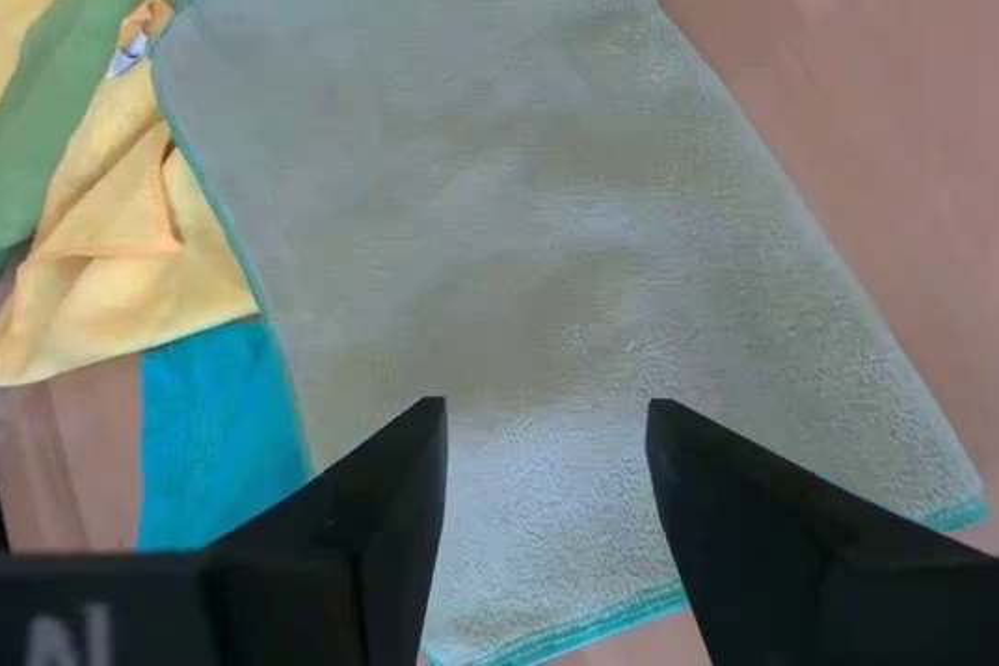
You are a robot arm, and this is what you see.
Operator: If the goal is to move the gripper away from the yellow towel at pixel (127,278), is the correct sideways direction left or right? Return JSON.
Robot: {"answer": "right"}
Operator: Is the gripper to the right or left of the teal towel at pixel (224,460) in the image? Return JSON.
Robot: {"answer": "right"}
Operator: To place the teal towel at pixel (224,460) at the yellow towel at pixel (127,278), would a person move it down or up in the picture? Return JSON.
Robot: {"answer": "up"}
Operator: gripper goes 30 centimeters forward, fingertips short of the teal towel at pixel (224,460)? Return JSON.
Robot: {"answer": false}
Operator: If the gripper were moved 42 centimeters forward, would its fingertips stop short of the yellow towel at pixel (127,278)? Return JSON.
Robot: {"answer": false}
